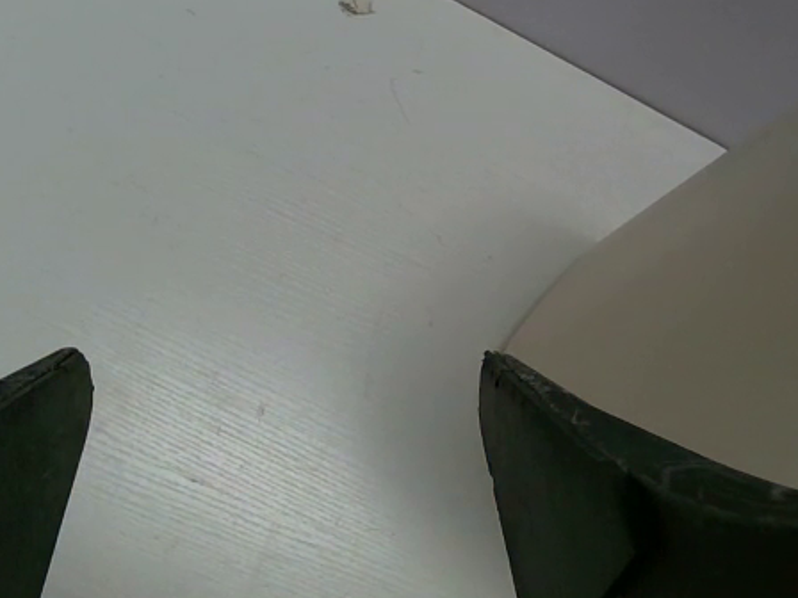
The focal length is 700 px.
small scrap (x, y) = (357, 2)
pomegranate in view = no
